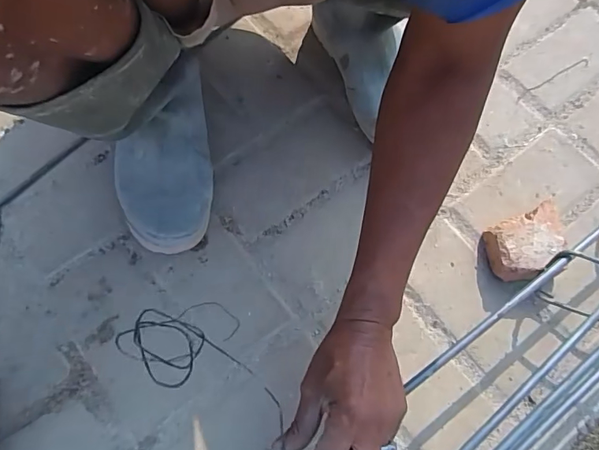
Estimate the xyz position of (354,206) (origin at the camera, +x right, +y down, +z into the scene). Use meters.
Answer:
(0.068, -0.022, 0.551)

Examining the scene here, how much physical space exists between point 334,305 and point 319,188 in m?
0.147

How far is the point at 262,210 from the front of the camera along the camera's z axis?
21.57 inches

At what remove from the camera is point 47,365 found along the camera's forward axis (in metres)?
0.481

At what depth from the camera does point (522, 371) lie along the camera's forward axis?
47.4 centimetres

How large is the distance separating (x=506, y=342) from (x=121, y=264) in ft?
1.449

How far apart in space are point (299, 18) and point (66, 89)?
45.2 cm

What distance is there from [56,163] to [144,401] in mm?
312

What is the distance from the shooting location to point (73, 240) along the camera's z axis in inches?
21.07

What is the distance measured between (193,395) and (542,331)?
0.390 meters

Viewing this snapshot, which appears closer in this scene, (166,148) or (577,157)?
(166,148)

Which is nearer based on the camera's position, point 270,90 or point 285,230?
point 285,230

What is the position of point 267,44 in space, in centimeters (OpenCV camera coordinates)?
(-4.5, -25.3, 63.5)

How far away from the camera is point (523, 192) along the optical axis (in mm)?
554

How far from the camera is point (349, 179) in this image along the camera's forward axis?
56.5 centimetres

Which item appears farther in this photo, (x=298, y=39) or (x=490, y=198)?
(x=298, y=39)

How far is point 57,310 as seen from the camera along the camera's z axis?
502 millimetres

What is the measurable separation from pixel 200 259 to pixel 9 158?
0.280 metres

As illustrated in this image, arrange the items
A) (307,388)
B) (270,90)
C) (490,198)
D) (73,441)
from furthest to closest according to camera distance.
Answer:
(270,90) > (490,198) > (73,441) > (307,388)

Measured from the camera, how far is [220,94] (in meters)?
0.608

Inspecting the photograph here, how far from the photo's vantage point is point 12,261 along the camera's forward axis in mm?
521

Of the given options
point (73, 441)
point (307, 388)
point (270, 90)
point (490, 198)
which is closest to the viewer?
point (307, 388)

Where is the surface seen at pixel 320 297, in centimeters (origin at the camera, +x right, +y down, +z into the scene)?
(2.5, 8.2, 50.9)
